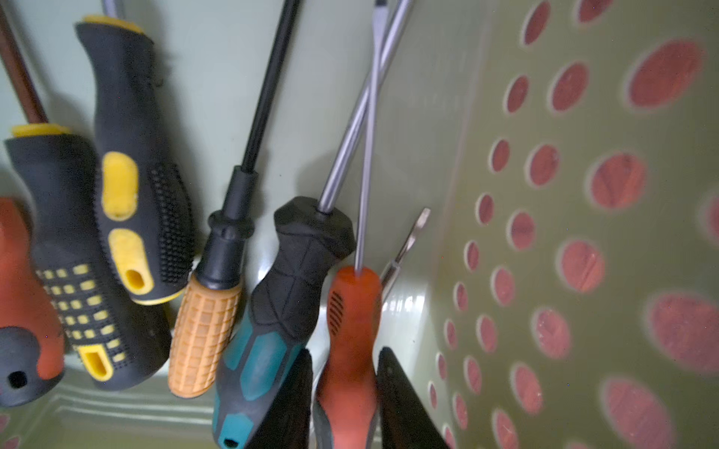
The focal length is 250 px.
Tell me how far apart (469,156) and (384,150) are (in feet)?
0.099

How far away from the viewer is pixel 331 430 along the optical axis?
0.255 ft

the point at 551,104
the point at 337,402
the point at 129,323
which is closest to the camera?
the point at 551,104

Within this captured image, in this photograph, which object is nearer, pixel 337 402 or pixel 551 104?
pixel 551 104

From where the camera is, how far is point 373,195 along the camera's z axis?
99 mm

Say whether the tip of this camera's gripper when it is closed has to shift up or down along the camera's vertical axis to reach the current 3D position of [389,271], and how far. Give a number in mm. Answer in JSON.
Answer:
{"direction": "up", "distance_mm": 29}

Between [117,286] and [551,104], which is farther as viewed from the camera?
[117,286]

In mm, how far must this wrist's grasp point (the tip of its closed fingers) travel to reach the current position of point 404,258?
45

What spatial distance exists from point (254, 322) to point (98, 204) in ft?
0.198

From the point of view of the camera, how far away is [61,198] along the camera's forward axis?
0.275 feet

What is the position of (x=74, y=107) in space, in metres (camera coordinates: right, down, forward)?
(-0.095, -0.037, 0.088)

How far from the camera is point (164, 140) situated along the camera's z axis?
8.4 cm

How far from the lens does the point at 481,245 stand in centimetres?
8.0

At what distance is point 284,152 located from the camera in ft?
0.304

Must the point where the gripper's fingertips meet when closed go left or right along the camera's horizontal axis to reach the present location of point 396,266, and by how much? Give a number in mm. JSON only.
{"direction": "right", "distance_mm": 22}

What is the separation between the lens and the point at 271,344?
0.276 feet

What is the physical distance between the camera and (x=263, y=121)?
86 millimetres

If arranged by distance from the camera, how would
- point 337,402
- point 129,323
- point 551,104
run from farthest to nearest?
point 129,323
point 337,402
point 551,104

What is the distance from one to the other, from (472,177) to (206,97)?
9.5 cm

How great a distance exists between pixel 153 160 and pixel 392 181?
3.23 inches

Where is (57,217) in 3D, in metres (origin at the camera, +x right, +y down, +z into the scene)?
(-0.097, 0.000, 0.084)

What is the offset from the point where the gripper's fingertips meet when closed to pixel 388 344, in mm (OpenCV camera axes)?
(21, 7, 29)

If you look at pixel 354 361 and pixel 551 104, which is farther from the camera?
pixel 354 361

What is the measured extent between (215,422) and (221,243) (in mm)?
64

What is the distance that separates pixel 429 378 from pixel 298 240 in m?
0.085

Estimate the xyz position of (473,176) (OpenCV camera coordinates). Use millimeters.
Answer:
(43, -14, 87)

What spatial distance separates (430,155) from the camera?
0.094 meters
